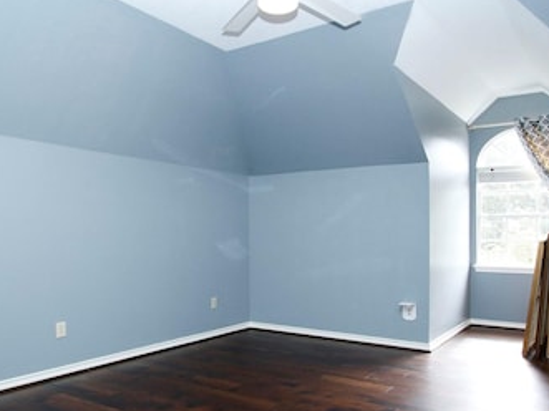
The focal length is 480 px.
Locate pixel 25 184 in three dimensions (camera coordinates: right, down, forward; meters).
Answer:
(-1.86, -0.15, 3.64)

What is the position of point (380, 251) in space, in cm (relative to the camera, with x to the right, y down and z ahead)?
(108, 47, 484)

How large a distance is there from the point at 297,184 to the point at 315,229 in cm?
56

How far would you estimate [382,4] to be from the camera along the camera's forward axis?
3322 millimetres

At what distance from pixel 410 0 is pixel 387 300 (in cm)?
277

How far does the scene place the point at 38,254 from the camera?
3.67 metres

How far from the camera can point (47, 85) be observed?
3447mm

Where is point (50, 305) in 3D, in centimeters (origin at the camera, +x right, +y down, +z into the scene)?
(-174, 79, 372)

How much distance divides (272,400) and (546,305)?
9.24 feet

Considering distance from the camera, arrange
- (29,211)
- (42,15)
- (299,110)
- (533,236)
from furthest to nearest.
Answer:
1. (533,236)
2. (299,110)
3. (29,211)
4. (42,15)

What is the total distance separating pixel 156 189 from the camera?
183 inches

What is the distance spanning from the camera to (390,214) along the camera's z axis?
189 inches

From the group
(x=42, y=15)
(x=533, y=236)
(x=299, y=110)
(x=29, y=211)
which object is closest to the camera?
(x=42, y=15)

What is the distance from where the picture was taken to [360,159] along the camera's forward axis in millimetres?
4923

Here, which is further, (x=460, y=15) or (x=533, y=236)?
(x=533, y=236)

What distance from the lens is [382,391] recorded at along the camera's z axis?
331cm

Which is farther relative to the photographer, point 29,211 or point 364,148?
point 364,148

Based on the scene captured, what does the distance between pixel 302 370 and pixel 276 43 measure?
8.74 ft

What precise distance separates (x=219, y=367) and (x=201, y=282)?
1237mm

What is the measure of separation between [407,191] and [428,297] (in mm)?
1053

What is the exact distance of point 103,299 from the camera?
4.10 metres

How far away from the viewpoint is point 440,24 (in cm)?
360

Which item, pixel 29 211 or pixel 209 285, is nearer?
pixel 29 211
